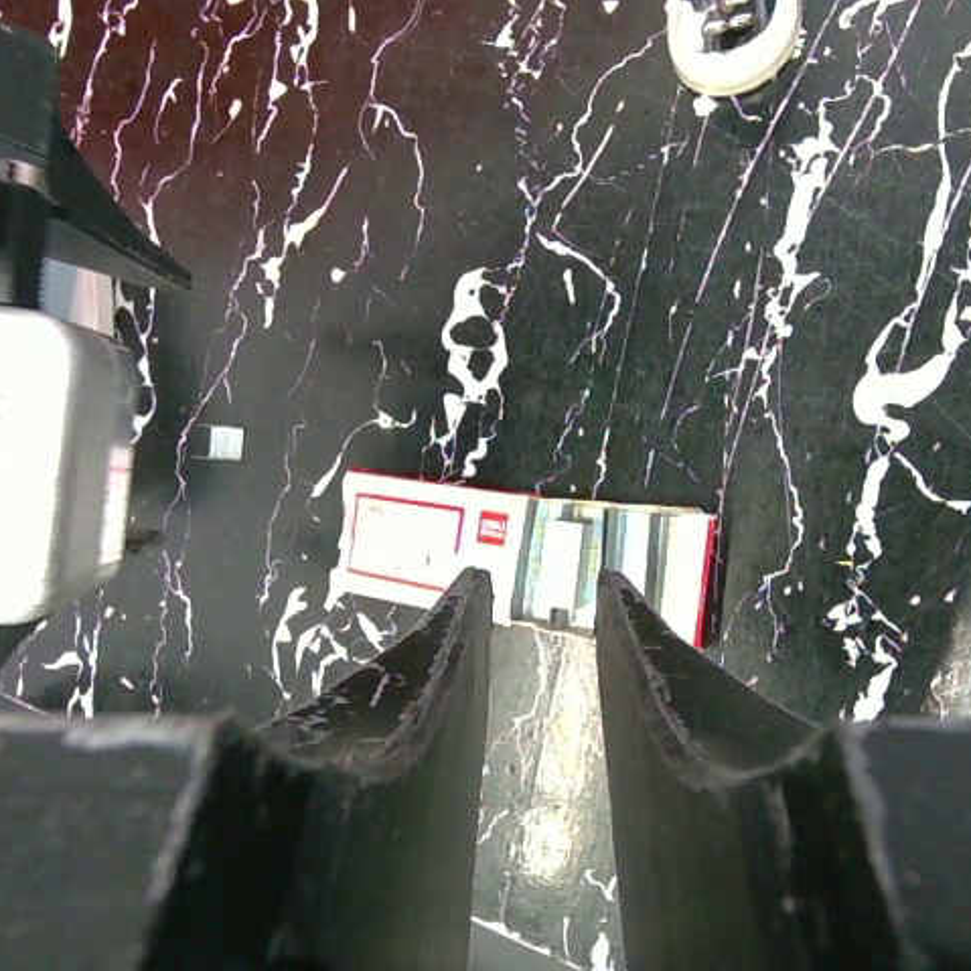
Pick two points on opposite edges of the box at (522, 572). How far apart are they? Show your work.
Actual span: about 3.9 cm
Edges: (516, 624), (531, 495)
Apparent span = sqrt((531 - 516)^2 + (624 - 495)^2) = 130 px
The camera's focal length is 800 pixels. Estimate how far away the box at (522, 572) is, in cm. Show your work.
Distance = focal length * actual span / apparent span = 800 * 3.9 / 130 = 24.0 cm
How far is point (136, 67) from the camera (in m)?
0.333
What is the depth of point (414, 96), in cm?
27.4
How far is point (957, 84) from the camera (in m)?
0.205
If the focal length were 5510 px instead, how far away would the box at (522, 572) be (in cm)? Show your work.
Distance = focal length * actual span / apparent span = 5510 * 3.9 / 130 = 165.3 cm
